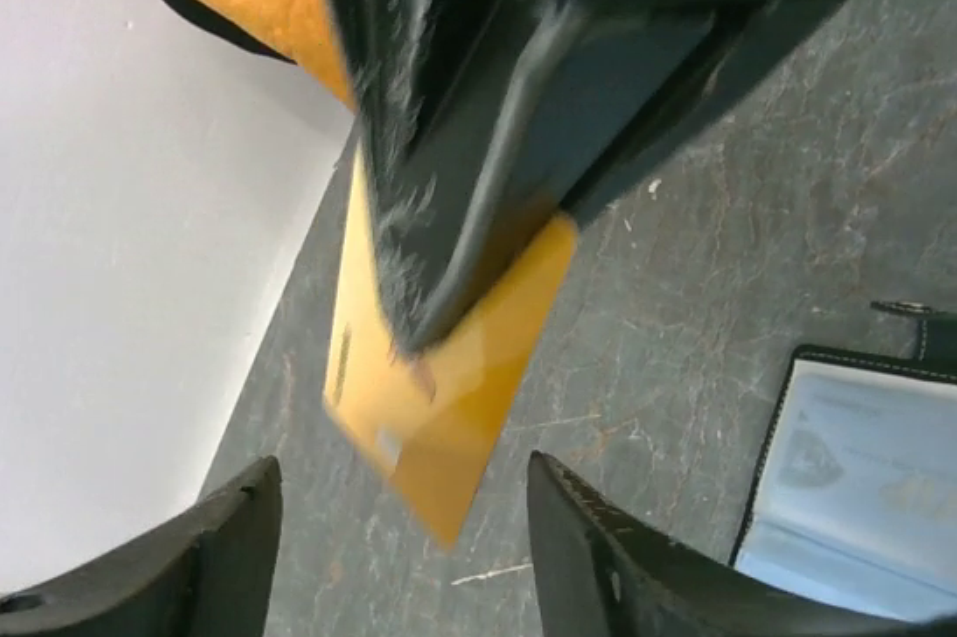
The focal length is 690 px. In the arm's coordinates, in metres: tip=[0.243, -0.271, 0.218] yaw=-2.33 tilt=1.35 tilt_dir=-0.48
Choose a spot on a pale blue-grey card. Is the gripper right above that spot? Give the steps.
Pale blue-grey card: pixel (866, 489)
Where the gripper would land: (419, 476)
Gap right in the image ≈ 0.029 m
Gap up in the image ≈ 0.016 m
Image right, in the arm's axes = (cos(yaw), sin(yaw)) = (cos(-2.33), sin(-2.33)) = (-0.688, -0.725)
Image up, in the arm's axes = (-sin(yaw), cos(yaw)) = (0.725, -0.688)
Move = gap right · image right + gap up · image up = 0.029 · (-0.688, -0.725) + 0.016 · (0.725, -0.688) = (-0.008, -0.032) m
Target = tip + move = (0.243, -0.271) + (-0.008, -0.032) = (0.235, -0.303) m
Length of the move = √((-0.008)² + (-0.032)²) = 0.033 m
Lined up (within 0.02 m)? 0.033 ≥ 0.02, so no
